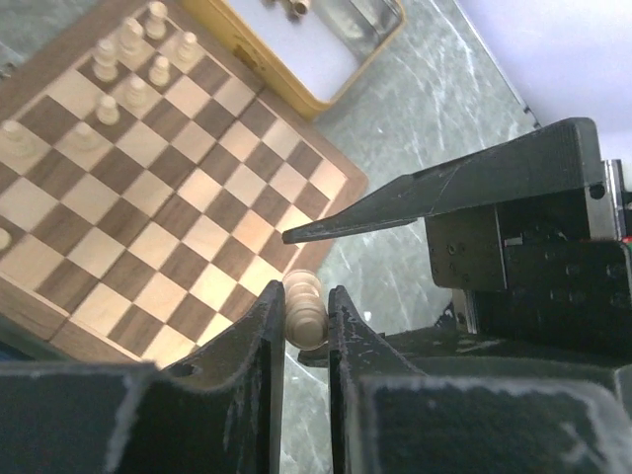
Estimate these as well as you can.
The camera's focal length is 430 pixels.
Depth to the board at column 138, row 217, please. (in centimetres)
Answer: 34.8 centimetres.
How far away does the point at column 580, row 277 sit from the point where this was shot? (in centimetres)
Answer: 14.5 centimetres.
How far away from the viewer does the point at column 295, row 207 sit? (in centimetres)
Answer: 41.3 centimetres.
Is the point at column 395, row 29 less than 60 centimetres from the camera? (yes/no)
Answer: Yes.
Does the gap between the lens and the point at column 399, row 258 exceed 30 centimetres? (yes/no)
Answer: Yes.
